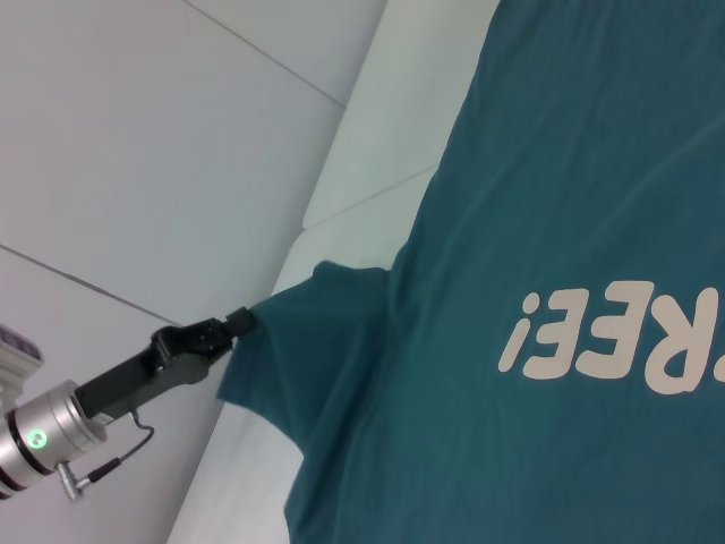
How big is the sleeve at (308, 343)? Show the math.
True span ≈ 15.5 cm
Endpoints: (265, 418), (352, 270)
Apparent span = √((352 - 265)² + (418 - 270)²) = 172 px
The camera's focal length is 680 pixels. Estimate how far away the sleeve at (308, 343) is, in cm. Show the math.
Depth = focal length × true span / apparent span = 680 × 15.5 / 172 = 61.3 cm
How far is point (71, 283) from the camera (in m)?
0.798
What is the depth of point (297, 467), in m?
0.598
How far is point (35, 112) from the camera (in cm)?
79.0
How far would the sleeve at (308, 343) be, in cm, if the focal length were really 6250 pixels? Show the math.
Depth = focal length × true span / apparent span = 6250 × 15.5 / 172 = 563.2 cm
